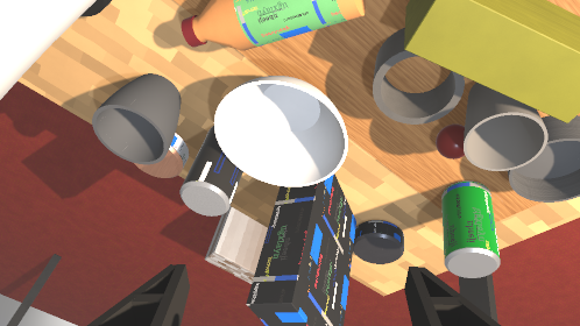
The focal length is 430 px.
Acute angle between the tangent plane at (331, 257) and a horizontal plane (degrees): 90°
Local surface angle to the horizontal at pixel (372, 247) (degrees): 0°
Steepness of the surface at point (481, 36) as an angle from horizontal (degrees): 0°
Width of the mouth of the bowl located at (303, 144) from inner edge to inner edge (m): 0.154m
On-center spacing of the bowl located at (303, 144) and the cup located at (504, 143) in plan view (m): 0.243m
